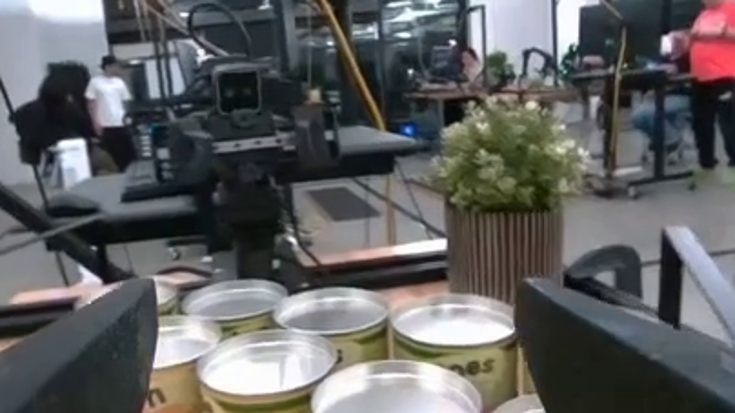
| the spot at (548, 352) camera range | 10.3 centimeters |
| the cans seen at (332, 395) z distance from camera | 25.1 centimeters |
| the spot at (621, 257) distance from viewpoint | 74.3 centimeters |
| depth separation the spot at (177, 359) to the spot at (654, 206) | 365.0 centimeters |
